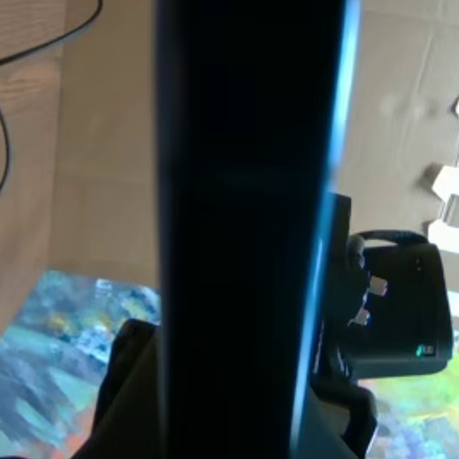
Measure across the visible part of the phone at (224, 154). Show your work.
Actual span ≈ 1.5 cm
Edges: (156, 154), (334, 154)
Apparent span = 334 - 156 = 178 px
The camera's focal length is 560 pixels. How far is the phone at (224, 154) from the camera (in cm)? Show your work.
Distance = focal length * actual span / apparent span = 560 * 1.5 / 178 = 4.7 cm
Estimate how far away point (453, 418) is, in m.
1.21
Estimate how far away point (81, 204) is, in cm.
108.9
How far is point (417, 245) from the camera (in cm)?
26.8
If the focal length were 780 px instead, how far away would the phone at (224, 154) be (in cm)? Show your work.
Distance = focal length * actual span / apparent span = 780 * 1.5 / 178 = 6.6 cm
